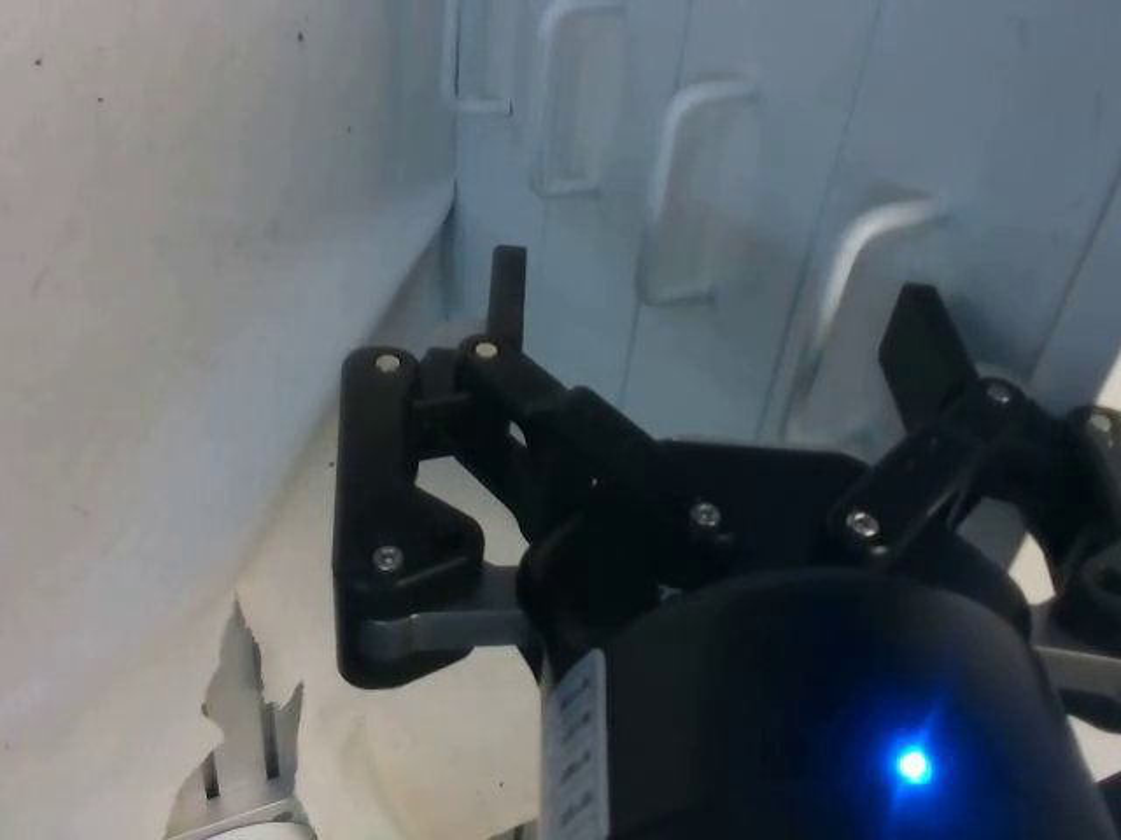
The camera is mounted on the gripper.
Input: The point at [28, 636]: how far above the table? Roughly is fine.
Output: 0cm
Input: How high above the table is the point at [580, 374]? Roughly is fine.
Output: 14cm
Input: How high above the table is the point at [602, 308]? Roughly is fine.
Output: 15cm
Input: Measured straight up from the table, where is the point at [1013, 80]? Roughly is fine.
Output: 29cm
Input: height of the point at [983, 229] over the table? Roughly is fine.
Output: 30cm
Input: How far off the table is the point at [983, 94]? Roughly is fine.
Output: 29cm
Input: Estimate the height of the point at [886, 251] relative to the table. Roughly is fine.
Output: 29cm
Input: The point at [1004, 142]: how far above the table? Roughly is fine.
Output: 30cm
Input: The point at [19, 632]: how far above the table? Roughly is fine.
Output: 0cm
